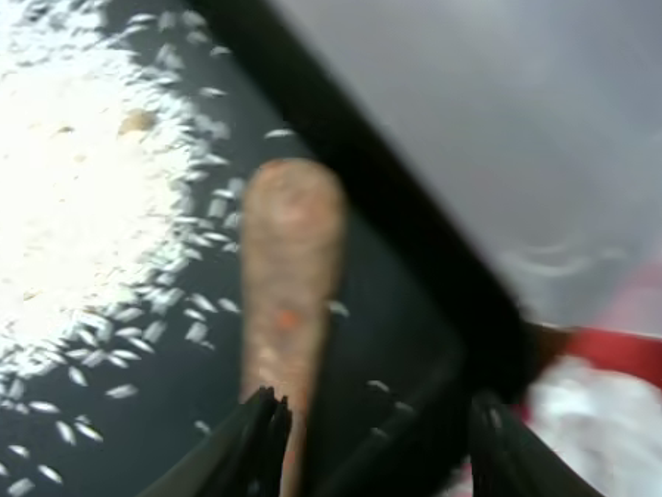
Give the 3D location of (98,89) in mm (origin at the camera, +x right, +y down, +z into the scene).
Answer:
(-79, -55, 172)

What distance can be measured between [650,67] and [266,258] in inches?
8.05

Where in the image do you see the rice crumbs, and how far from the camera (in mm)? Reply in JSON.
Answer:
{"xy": [40, 157], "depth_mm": 165}

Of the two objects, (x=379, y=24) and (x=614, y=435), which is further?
(x=379, y=24)

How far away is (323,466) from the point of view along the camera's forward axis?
17.0cm

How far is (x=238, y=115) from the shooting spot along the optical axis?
179 millimetres

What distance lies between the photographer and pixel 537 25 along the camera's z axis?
20.5cm

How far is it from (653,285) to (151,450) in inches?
8.17

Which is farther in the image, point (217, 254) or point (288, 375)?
point (217, 254)

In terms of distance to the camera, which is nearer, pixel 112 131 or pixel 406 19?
pixel 112 131

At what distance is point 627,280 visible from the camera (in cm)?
19.2

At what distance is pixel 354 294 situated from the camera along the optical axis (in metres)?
0.18

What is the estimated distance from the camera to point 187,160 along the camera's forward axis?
0.570 ft

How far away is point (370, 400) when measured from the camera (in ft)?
0.57

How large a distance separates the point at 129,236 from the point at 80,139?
3.6cm

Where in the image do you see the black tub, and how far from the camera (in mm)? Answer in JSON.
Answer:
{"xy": [370, 171], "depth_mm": 183}

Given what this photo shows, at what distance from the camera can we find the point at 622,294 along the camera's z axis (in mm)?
191

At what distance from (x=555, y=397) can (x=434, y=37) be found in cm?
14.9

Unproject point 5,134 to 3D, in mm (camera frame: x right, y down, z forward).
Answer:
(-105, -37, 165)
